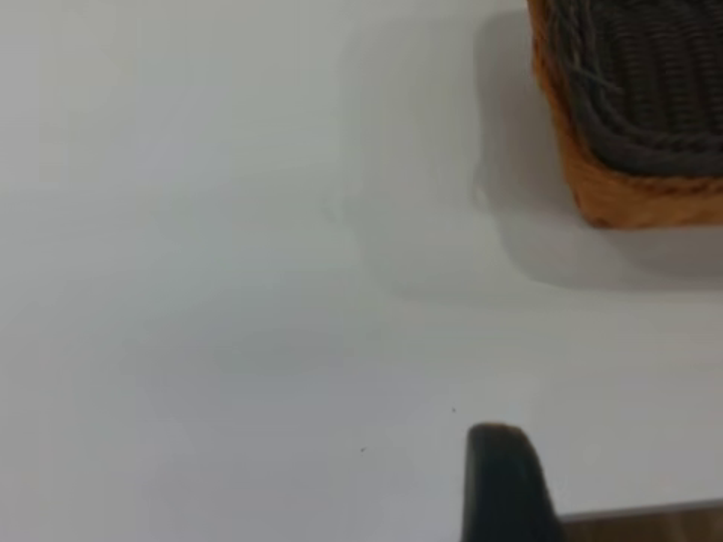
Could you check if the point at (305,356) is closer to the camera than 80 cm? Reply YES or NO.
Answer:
YES.
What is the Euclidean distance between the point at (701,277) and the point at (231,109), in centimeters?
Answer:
About 29 cm.
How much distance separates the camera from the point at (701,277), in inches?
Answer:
About 21 in.
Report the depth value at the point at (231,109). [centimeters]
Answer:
About 57 cm.
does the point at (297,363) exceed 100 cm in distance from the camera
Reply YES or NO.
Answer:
NO.
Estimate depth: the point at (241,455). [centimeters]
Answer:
About 47 cm.
